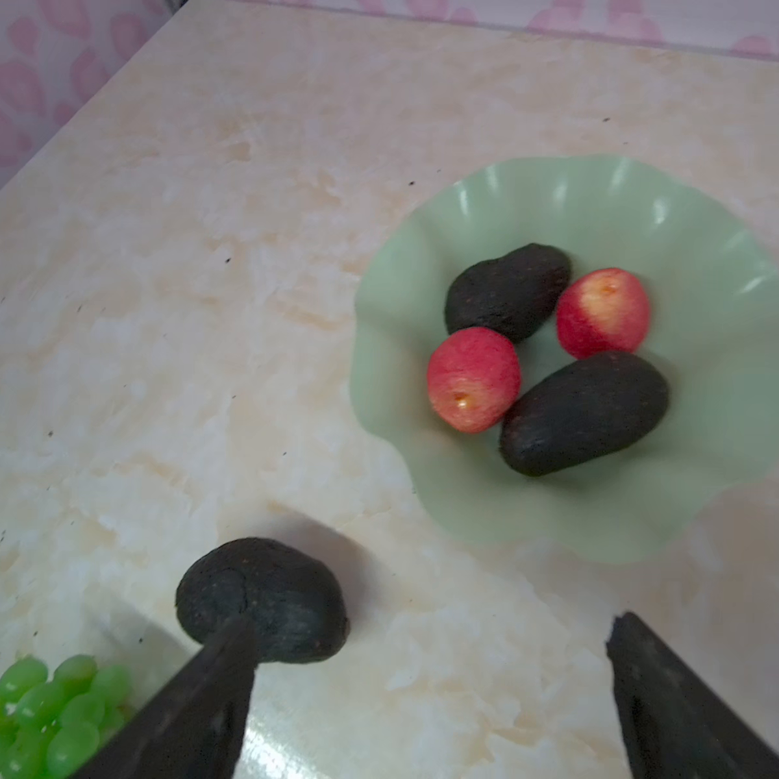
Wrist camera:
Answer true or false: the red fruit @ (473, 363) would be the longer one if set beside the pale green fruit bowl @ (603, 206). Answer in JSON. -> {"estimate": "false"}
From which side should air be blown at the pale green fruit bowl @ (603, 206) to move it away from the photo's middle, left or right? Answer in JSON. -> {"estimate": "left"}
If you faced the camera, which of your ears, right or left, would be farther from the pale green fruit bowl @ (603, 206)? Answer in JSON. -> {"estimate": "right"}
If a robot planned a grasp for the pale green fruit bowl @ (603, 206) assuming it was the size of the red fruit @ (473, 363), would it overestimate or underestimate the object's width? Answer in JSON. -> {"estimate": "underestimate"}
